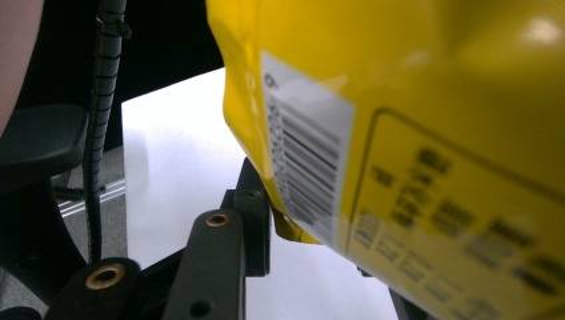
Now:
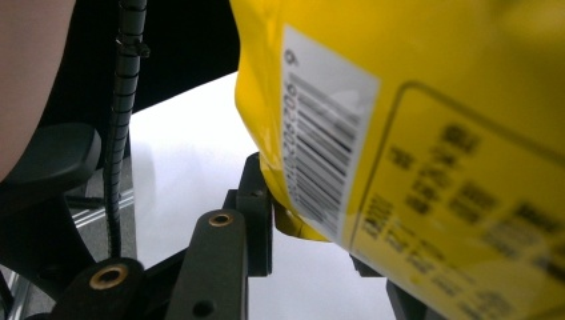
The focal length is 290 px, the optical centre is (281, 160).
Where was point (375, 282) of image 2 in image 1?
[377, 281]
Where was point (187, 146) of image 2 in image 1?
[183, 136]
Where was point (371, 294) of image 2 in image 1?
[373, 293]
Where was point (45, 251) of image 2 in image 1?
[27, 240]
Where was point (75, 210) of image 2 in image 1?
[57, 200]
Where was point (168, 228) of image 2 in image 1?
[161, 220]
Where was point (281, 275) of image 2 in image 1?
[280, 274]
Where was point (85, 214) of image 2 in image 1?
[68, 204]
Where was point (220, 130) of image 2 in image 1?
[218, 121]
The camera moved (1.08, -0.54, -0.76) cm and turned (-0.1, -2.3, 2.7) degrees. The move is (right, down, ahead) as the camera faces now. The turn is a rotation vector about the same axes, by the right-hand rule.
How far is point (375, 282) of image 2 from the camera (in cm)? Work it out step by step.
Same point in image 1: (377, 281)
Lens distortion: small
Corrected for the turn = (377, 281) rotated by (0.1, 2.3, -2.7) degrees = (396, 277)
Parallax in x = 396 - 375 = 21 px
Pixels from centre = 396 - 281 = 115 px
Depth = (focal length × move right - pixels from centre × move ahead) / parallax = (290 × 1.08 - 115 × (-0.76)) / 21 = (313.2 - (-87.4)) / 21 = 400.6 / 21 = 19.1 cm
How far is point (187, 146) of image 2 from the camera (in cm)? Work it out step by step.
Same point in image 1: (183, 136)
Lens distortion: small
Corrected for the turn = (183, 136) rotated by (0.1, 2.3, -2.7) degrees = (195, 140)
Parallax in x = 195 - 187 = 8 px, too small to triangulate
Depth by eye ≈ 33.5 cm
